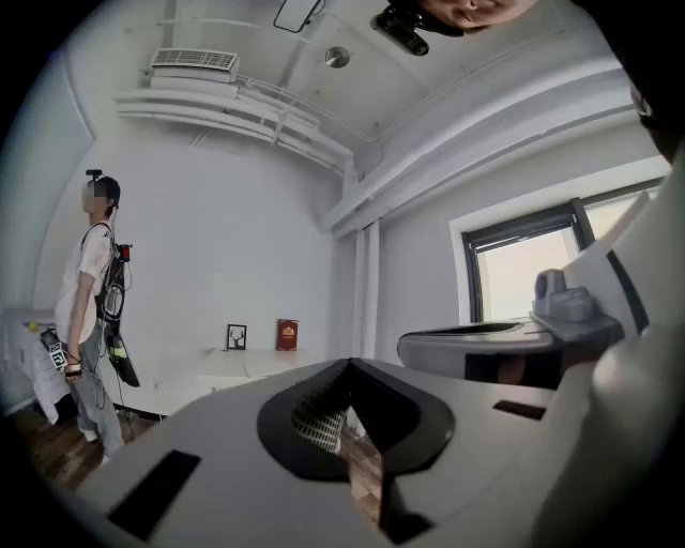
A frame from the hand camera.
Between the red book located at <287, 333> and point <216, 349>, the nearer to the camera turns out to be point <216, 349>.
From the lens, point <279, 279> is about 1.42 m away.
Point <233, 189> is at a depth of 1.28 m.
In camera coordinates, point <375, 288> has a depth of 1.33 m.
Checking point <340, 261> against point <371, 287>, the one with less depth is point <371, 287>.
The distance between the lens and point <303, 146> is 1.38 m.
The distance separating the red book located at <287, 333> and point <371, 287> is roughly 0.84 m.
